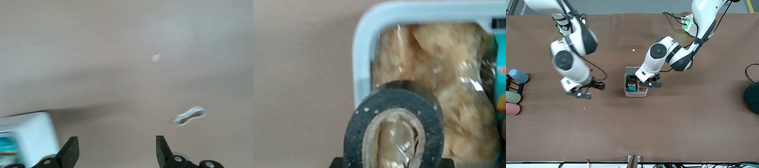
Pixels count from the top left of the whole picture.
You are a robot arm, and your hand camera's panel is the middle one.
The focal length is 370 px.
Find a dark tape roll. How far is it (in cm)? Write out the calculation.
Pixel: (393, 98)
Endpoints: (344, 154), (439, 167)
Apparent size = √((439 − 344)² + (167 − 154)²) = 96 px
Real size ≈ 3.8 cm
Distance = focal length × real size ÷ apparent size = 370 × 3.8 ÷ 96 = 14.6 cm
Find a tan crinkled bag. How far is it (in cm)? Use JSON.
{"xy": [436, 62], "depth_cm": 19.6}
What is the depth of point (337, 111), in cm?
30.4
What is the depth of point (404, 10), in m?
0.17
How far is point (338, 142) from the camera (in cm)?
30.8
